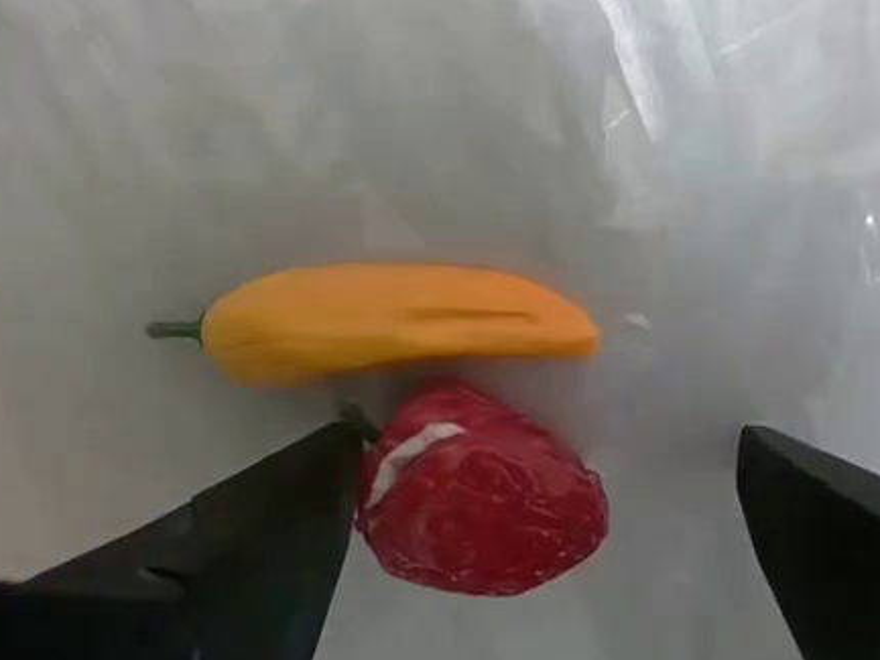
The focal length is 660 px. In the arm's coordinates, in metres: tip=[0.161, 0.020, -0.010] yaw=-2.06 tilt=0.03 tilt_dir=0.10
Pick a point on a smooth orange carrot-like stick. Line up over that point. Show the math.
Smooth orange carrot-like stick: at (383, 319)
Where the gripper would land: (554, 447)
Offset right in the picture ≈ -0.026 m
Offset up in the picture ≈ 0.025 m
Picture right, in the arm's axes = (cos(yaw), sin(yaw)) = (cos(-2.06), sin(-2.06)) = (-0.470, -0.883)
Picture up, in the arm's axes = (-sin(yaw), cos(yaw)) = (0.883, -0.470)
Move = offset right * picture right + offset up * picture up = -0.026 * (-0.470, -0.883) + 0.025 * (0.883, -0.470) = (0.034, 0.011) m
Target = tip + move = (0.161, 0.020) + (0.034, 0.011) = (0.195, 0.031) m
Length of the move = sqrt(0.034^2 + 0.011^2) = 0.036 m
Lined up before the move (within 0.02 m)? 0.036 >= 0.02, so no
